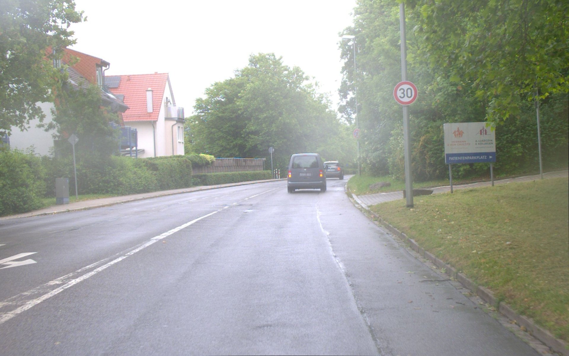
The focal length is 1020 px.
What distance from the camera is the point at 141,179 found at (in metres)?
55.1

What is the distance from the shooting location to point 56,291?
12.1m

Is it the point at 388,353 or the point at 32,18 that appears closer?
the point at 388,353

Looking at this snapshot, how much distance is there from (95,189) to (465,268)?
134ft

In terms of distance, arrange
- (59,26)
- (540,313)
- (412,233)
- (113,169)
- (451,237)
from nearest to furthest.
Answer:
(540,313) < (451,237) < (412,233) < (59,26) < (113,169)

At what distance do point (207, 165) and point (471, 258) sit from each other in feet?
205

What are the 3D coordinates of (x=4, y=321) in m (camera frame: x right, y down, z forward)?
(-2.71, 1.42, 9.90)

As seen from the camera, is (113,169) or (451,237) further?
(113,169)

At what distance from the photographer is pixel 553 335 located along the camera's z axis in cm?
839

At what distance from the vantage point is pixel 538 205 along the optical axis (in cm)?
2103

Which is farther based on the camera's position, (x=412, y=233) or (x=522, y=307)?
(x=412, y=233)

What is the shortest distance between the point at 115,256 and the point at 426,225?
620 cm

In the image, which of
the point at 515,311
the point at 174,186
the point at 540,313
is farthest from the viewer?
the point at 174,186

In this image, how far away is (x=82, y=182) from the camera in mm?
52865

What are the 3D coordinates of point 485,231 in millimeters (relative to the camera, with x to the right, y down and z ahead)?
(3388, 945, 16966)

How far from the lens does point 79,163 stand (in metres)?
51.8

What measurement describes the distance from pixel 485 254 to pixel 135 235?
9498mm

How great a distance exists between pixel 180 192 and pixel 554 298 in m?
45.9

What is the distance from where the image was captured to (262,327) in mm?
9338

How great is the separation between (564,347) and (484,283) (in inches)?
139

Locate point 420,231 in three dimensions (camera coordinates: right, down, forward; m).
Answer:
(2.55, 1.04, 18.76)

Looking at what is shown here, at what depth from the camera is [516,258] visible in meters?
12.7

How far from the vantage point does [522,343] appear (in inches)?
336
